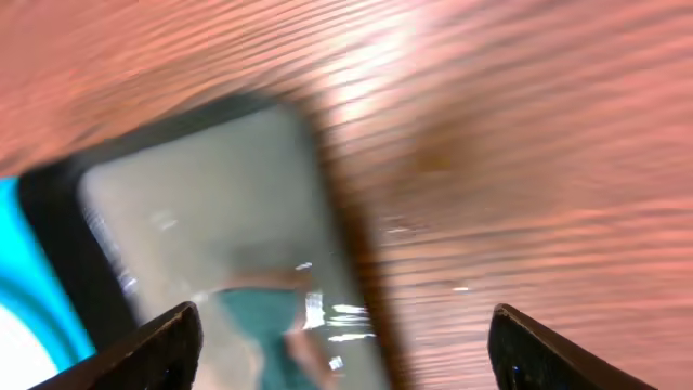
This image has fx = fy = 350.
black tray in frame = yes
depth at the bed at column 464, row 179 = not found
the point at column 579, row 28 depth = 17.0 cm
true distance the point at column 302, row 50 to the point at column 515, row 259 = 17.2 cm
